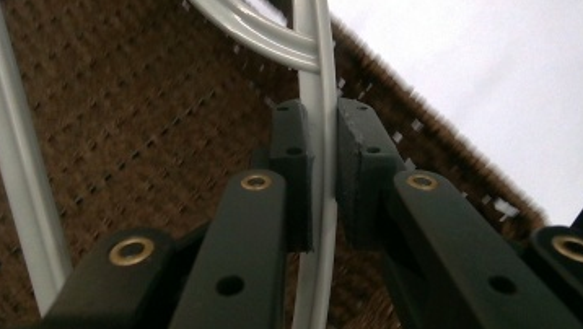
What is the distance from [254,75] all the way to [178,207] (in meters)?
0.109

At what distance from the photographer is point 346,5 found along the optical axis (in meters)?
0.303

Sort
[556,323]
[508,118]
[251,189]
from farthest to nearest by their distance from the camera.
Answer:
[508,118] > [251,189] > [556,323]

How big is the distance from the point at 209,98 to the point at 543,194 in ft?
0.885

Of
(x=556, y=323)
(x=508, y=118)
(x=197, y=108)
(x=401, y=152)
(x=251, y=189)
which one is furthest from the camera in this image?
(x=508, y=118)

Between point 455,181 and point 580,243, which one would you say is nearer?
point 580,243

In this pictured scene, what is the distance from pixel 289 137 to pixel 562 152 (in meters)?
0.293

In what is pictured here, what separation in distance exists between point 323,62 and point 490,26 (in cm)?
28.1

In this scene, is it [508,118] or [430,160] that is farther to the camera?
[508,118]

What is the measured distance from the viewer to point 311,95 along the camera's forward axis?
0.110 metres

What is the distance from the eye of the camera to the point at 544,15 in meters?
0.320

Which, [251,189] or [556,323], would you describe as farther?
[251,189]

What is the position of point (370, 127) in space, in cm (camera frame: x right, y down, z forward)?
(2.2, -1.0, 9.6)

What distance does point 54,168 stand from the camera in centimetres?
24.3

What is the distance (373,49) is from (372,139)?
0.744 feet

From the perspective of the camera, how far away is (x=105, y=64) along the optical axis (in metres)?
0.267

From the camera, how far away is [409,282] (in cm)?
7.6

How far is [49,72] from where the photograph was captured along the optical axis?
26.1 centimetres

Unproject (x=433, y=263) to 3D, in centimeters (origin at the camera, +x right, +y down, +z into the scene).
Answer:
(2.5, 1.7, 6.0)

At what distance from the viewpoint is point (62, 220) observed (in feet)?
0.770

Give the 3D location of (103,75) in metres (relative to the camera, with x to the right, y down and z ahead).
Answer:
(-0.140, -0.066, 0.264)

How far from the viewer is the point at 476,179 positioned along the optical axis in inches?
5.90

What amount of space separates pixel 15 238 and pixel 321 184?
22.4cm
